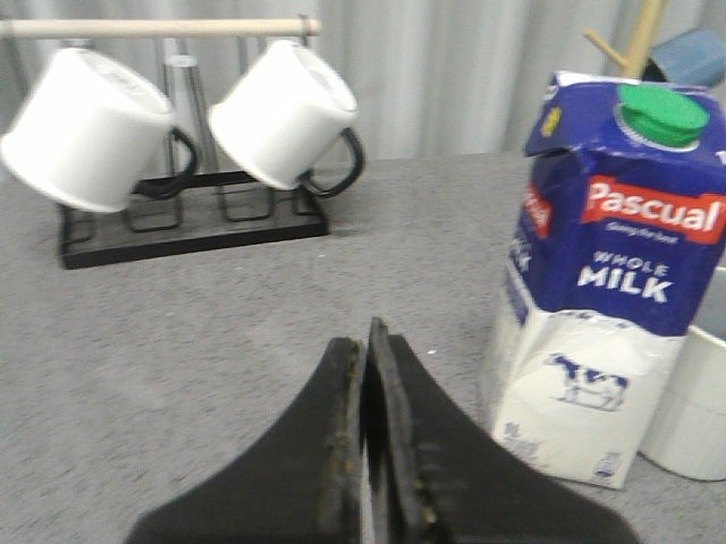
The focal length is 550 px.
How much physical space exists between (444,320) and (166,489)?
0.22m

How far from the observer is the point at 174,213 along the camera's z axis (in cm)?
53.2

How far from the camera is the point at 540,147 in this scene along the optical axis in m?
0.25

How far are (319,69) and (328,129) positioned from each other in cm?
5.4

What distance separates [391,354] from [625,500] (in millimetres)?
267

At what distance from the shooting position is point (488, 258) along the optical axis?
1.654 feet

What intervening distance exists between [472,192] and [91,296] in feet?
1.29

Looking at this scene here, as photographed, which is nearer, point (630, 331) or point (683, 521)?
point (630, 331)

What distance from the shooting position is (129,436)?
0.32m

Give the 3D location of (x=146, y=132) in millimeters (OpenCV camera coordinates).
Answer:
(-153, -81, 395)

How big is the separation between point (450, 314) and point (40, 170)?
311 mm

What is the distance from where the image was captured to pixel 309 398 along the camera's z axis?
90 mm

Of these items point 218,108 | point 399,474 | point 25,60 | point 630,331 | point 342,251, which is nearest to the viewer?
point 399,474

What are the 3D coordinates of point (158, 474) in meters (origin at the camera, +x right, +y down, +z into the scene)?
(-0.110, 0.122, 0.301)

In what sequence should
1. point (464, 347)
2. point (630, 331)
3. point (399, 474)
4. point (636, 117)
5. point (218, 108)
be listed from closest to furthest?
1. point (399, 474)
2. point (636, 117)
3. point (630, 331)
4. point (464, 347)
5. point (218, 108)

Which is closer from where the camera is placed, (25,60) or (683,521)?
(683,521)

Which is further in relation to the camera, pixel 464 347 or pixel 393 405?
pixel 464 347

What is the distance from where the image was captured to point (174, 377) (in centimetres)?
36.1

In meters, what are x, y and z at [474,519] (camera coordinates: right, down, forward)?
(0.011, 0.028, 0.058)

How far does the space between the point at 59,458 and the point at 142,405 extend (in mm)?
50

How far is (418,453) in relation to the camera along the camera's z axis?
72 millimetres

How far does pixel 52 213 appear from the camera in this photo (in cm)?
52.5

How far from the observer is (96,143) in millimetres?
381
